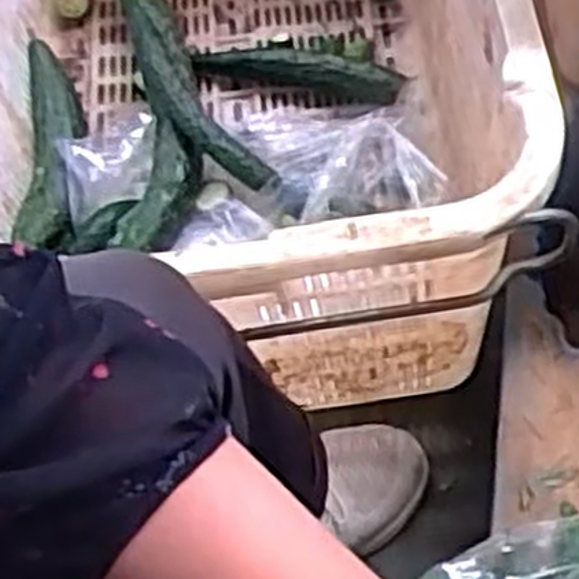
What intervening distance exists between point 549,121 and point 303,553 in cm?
32.1

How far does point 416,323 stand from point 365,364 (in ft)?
0.256

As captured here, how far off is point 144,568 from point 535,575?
284mm

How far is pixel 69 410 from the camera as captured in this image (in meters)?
0.395

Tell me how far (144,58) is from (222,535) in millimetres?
706

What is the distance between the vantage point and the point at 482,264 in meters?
0.687

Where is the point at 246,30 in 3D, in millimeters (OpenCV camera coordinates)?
(-44, -270, 1119)

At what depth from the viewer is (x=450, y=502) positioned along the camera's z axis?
2.939 ft

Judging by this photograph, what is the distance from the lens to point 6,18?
3.463ft

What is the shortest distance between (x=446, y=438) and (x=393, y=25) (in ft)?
1.483

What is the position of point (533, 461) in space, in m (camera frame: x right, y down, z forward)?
(0.173, 0.122, 0.756)

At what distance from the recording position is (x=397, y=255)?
61.0 centimetres

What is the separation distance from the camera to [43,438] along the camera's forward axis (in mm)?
385

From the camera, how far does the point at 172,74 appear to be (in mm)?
1025

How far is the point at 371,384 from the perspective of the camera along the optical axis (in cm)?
87.1

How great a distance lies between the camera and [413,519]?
2.883ft

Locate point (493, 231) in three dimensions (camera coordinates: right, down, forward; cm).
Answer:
(11.7, -3.3, 60.6)
